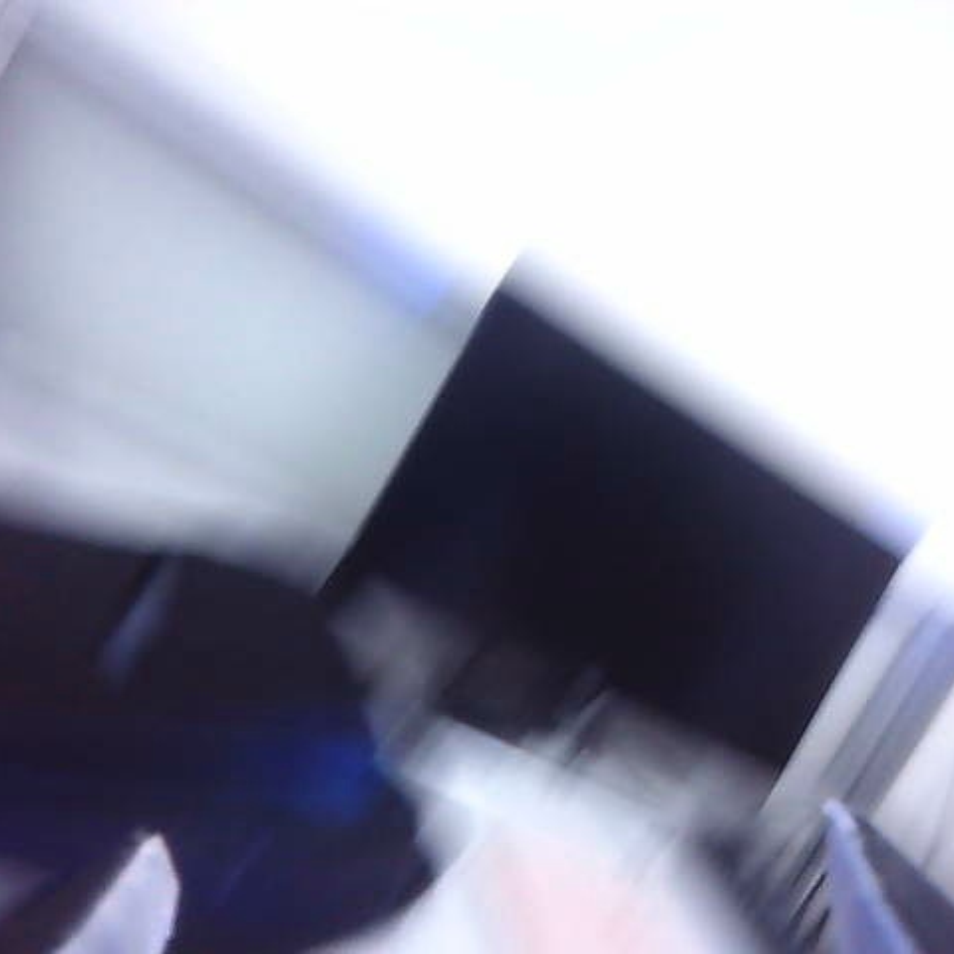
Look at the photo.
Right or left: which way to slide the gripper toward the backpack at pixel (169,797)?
Left

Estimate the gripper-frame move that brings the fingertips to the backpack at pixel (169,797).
19.0 cm left, 26.4 cm down, 23.9 cm forward

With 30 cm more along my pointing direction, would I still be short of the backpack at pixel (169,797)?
No

